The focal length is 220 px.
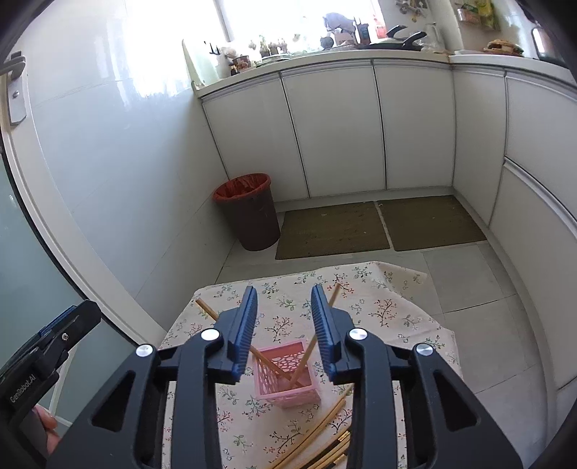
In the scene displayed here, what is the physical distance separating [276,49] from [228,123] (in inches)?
30.30

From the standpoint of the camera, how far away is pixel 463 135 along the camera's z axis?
2.292ft

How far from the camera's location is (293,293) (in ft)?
1.507

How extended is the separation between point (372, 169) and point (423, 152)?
0.284 meters

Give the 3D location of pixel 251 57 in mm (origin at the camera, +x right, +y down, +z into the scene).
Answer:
(-226, -1238, 1135)

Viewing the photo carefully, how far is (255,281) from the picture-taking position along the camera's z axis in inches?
20.48

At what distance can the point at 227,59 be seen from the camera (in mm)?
1114

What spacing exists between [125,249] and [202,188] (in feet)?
1.566

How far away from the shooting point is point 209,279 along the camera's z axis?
35.68 inches

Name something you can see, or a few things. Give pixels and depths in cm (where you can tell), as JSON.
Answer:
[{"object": "floral cloth", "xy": [396, 313], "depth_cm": 36.2}, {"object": "red liner", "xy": [241, 187], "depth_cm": 106.6}, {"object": "pink perforated holder", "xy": [291, 398]}]

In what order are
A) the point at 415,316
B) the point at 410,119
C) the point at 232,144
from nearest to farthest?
1. the point at 415,316
2. the point at 410,119
3. the point at 232,144

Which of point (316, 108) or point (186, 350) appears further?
point (316, 108)

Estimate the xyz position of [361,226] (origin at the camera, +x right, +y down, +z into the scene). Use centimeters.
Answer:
(36.2, -5.7, 100.7)

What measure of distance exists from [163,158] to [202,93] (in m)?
0.429

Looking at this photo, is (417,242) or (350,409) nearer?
(350,409)

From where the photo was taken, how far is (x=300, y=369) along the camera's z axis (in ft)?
0.846

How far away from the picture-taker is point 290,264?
930 millimetres

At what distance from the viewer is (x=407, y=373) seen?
0.188ft
